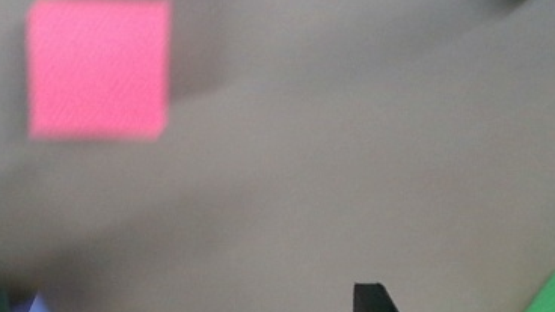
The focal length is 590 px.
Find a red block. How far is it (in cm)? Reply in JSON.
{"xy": [98, 50], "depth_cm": 26.5}
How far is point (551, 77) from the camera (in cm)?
34.9
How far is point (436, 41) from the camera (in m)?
0.339
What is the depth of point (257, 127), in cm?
33.9
